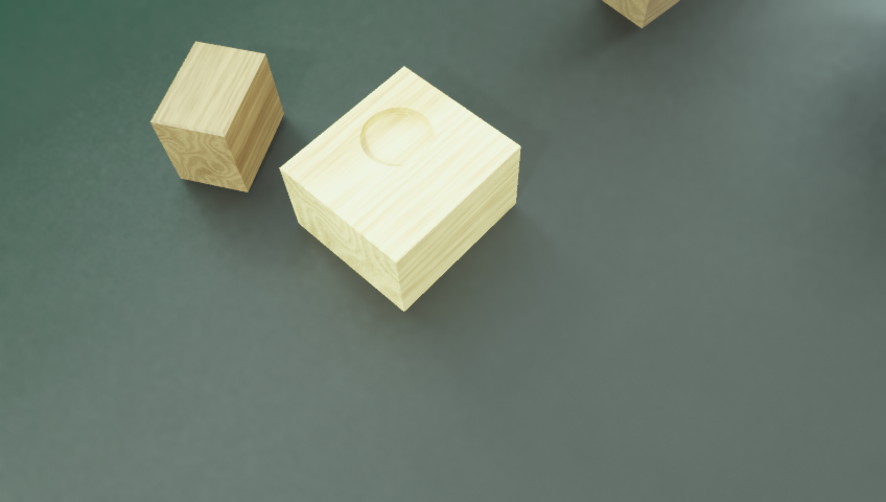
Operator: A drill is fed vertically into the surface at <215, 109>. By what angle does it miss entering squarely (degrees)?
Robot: 0
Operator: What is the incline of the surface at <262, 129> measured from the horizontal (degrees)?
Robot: 90
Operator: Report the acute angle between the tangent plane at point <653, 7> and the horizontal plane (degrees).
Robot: 90
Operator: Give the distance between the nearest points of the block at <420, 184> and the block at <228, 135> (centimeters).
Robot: 3
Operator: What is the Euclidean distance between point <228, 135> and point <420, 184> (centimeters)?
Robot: 9
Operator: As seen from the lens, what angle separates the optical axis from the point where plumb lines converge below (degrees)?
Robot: 30
